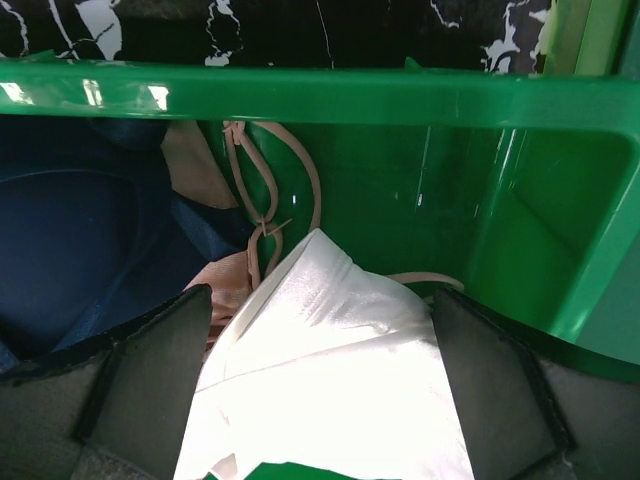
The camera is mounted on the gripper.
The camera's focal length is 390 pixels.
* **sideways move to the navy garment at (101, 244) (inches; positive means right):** -2.9
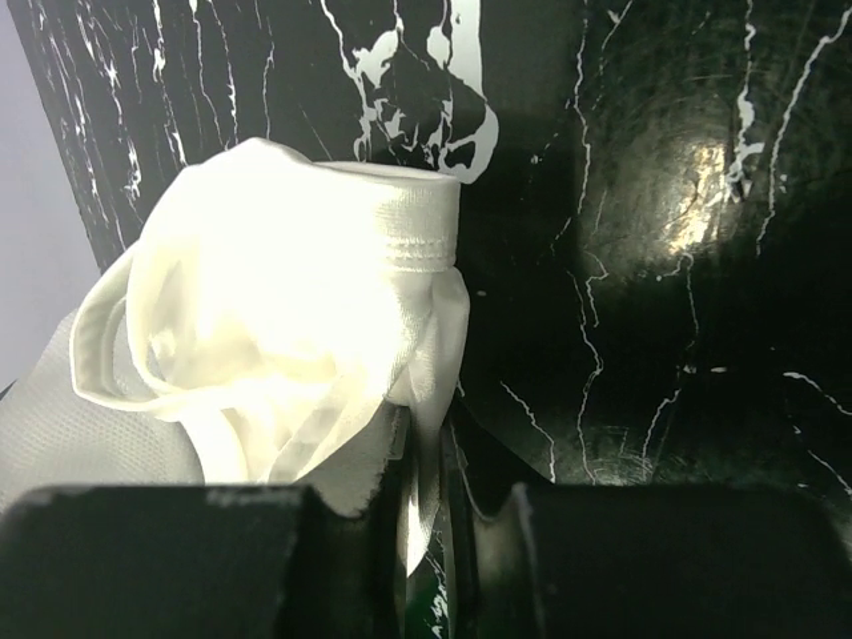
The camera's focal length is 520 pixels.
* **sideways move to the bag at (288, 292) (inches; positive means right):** -1.5
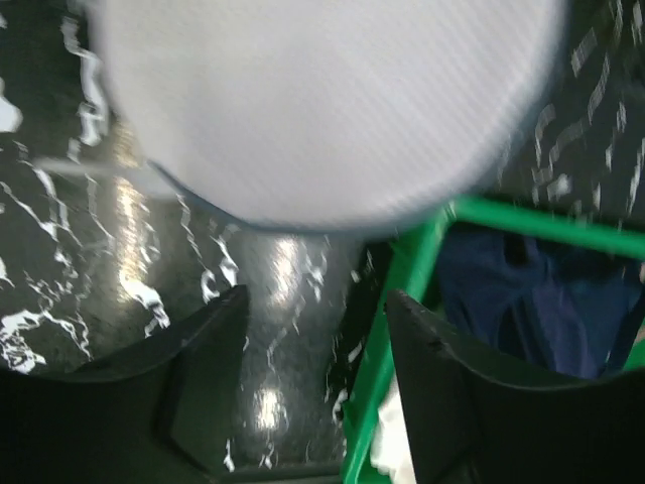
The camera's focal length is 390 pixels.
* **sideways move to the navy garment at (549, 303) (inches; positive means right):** +6.7
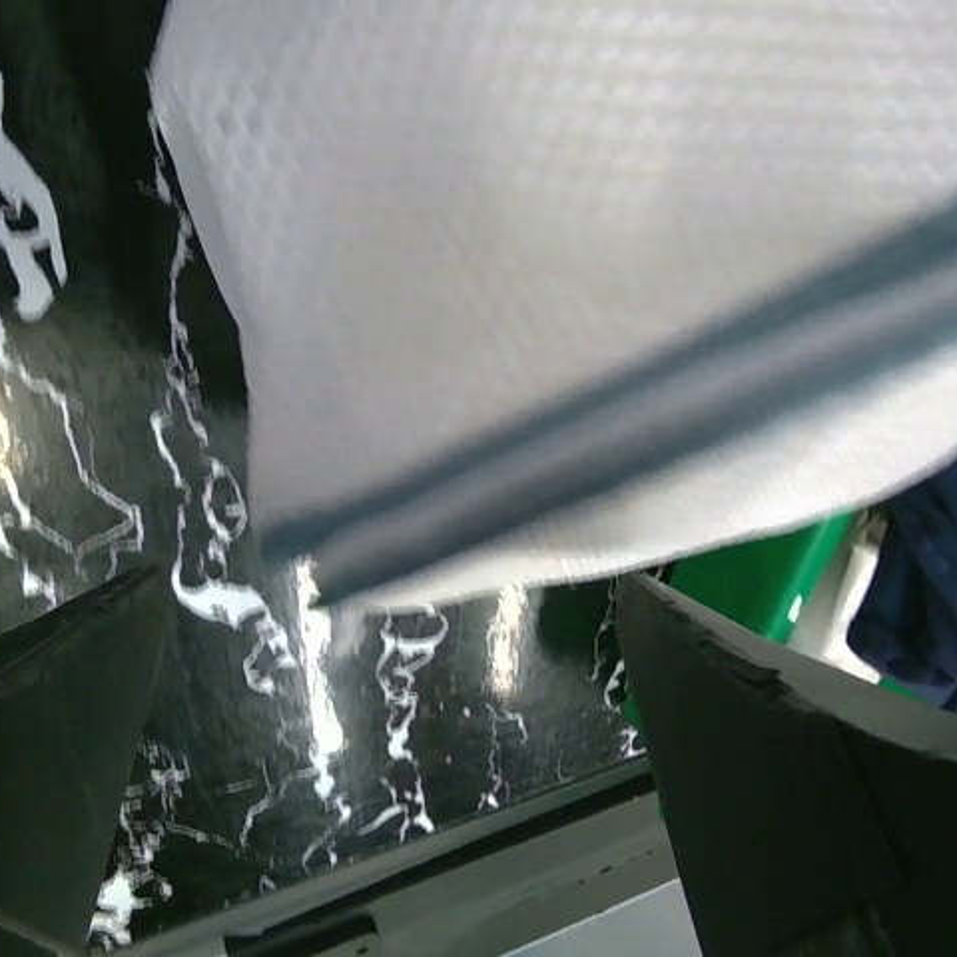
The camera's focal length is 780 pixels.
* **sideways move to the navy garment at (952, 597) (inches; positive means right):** +6.7
